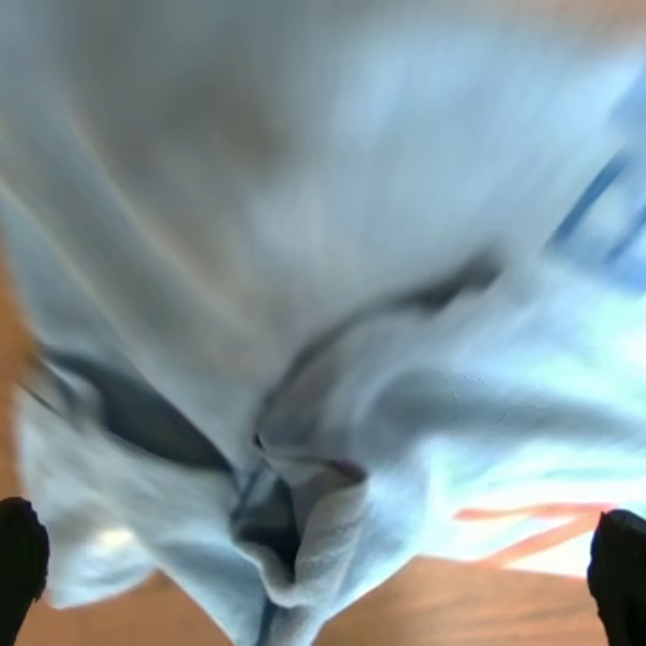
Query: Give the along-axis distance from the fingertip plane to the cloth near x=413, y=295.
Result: 8.2cm
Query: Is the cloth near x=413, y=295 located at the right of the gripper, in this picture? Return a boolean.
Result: True
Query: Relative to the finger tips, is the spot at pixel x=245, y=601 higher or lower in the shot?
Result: Lower
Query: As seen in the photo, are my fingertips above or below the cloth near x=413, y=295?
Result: Below
